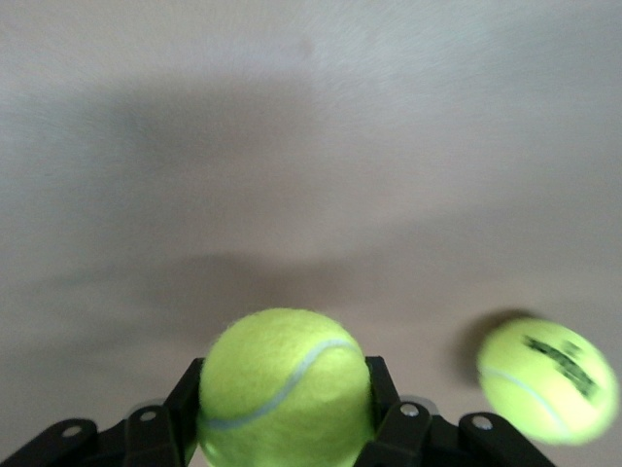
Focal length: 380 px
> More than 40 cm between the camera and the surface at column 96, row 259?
No.
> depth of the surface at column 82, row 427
I'd say 10.5 cm.
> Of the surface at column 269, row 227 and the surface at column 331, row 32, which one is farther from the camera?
Probably the surface at column 269, row 227.
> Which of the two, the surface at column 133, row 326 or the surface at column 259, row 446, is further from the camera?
The surface at column 133, row 326 is further.
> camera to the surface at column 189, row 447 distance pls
Roughly 12.5 cm from the viewpoint.
